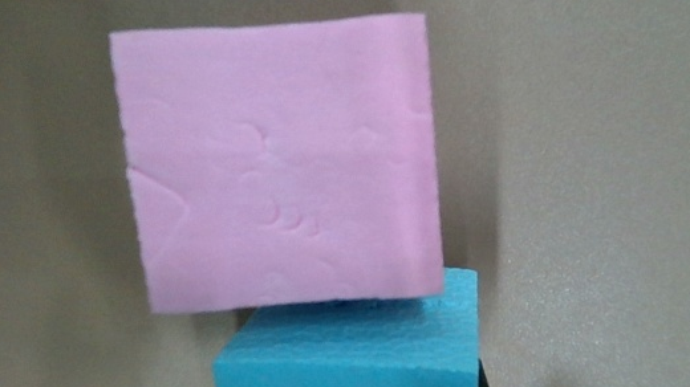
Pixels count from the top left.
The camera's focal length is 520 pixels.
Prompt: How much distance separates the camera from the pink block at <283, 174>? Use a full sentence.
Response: Looking through the camera, the pink block at <283, 174> is about 10.5 cm away.

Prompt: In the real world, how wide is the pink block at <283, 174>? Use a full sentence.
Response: From the image, the width of the pink block at <283, 174> is estimated at 6.3 cm.

